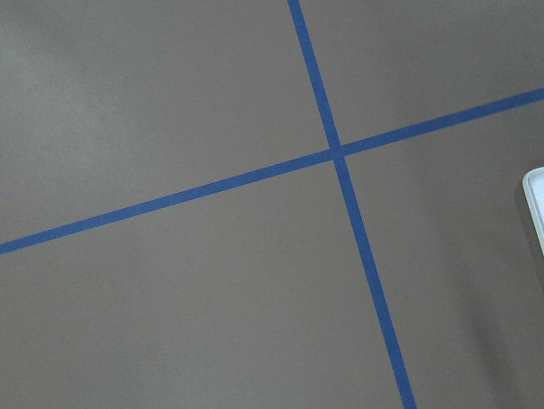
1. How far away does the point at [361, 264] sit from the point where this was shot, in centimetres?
35.1 centimetres
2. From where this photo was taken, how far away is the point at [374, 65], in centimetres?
36.7 centimetres
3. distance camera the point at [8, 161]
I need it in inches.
16.1 inches
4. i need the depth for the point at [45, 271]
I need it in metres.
0.393 metres
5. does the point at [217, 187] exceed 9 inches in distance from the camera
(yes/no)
Yes
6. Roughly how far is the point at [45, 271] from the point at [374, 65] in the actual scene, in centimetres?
35.6 centimetres
